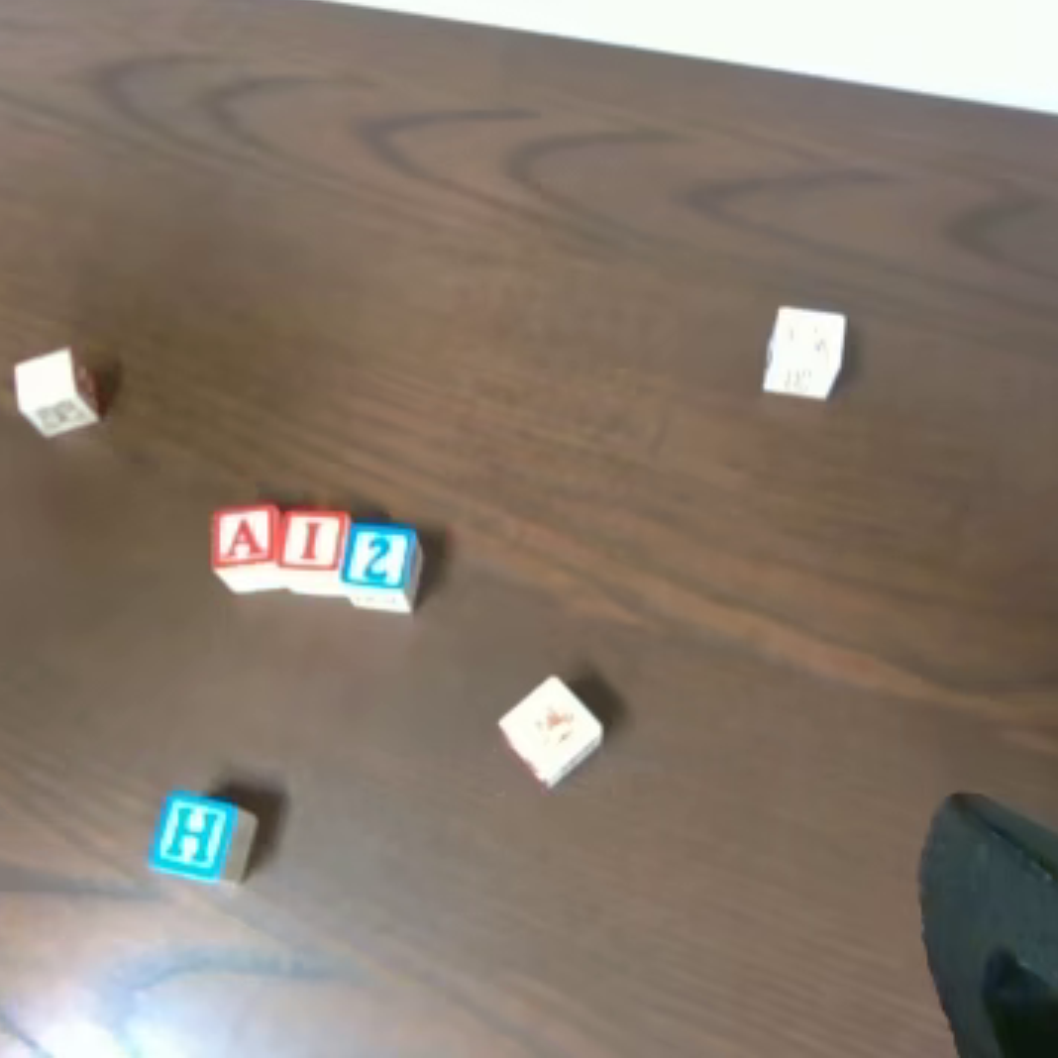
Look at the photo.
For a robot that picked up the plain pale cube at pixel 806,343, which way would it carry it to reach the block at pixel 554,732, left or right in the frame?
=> Left.
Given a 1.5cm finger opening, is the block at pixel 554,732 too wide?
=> Yes.
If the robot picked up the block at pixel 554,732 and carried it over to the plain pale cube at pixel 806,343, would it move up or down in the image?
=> Up.
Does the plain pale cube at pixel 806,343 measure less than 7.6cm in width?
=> Yes.
